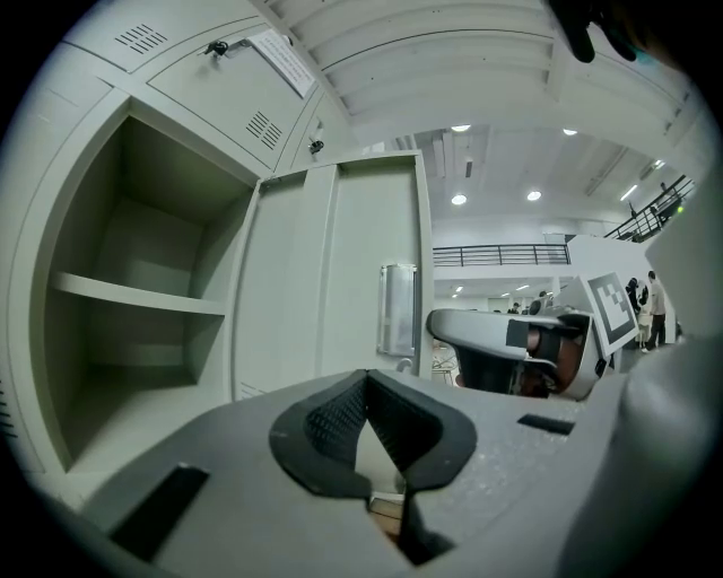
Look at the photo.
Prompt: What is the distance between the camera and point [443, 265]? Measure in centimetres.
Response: 584.1 centimetres

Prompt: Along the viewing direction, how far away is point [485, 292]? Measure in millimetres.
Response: 5621 millimetres

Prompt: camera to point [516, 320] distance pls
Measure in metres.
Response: 0.090 metres

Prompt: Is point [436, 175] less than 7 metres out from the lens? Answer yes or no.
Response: yes

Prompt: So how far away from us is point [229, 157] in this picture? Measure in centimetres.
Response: 17.9 centimetres

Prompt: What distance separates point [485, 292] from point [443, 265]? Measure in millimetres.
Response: 1961 millimetres

